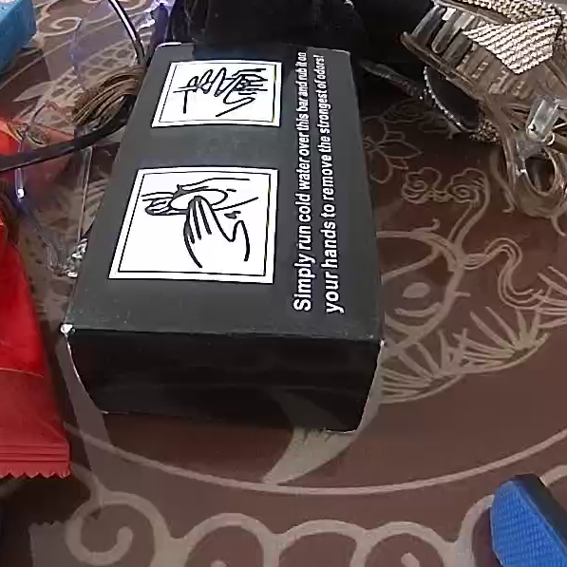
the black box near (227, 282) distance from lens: 10.5 centimetres
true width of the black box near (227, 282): 5.6 centimetres
